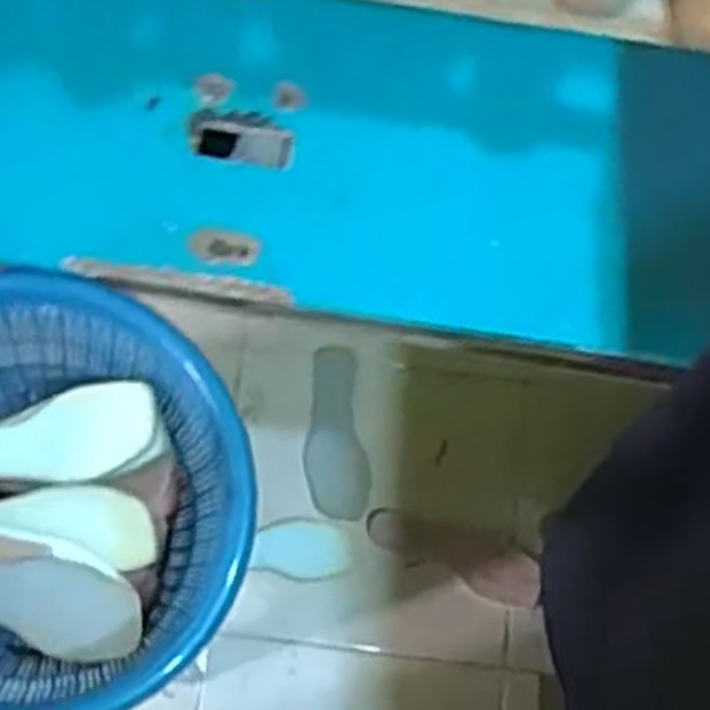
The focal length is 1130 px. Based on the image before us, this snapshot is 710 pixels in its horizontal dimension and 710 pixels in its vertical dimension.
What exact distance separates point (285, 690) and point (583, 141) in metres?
0.826

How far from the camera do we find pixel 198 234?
101.2 cm

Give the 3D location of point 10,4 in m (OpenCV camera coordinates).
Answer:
(-0.317, -0.318, 1.051)

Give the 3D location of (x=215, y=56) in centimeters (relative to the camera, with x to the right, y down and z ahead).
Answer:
(-13.0, -26.9, 106.5)

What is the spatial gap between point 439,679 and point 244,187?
2.616ft

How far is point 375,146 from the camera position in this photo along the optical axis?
105.9 cm

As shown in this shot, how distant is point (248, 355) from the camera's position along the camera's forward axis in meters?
1.630

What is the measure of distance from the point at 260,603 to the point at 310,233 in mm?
678

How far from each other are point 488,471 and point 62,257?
0.923 meters

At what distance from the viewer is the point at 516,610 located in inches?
61.01

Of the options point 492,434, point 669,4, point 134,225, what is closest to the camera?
point 669,4

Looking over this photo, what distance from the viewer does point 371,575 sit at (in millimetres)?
1546

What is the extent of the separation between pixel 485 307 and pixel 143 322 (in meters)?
0.301

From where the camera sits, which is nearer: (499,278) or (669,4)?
(669,4)

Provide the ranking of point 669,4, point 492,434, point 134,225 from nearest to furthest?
point 669,4, point 134,225, point 492,434

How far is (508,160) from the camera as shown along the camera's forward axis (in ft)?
3.510

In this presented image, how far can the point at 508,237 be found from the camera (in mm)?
1041

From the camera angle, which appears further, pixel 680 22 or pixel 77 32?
pixel 77 32

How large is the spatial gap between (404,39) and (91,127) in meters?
0.292

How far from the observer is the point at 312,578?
5.045 feet

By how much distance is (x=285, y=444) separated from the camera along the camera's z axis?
64.99 inches

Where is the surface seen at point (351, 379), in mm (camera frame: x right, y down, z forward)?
(-7, 39, 1662)
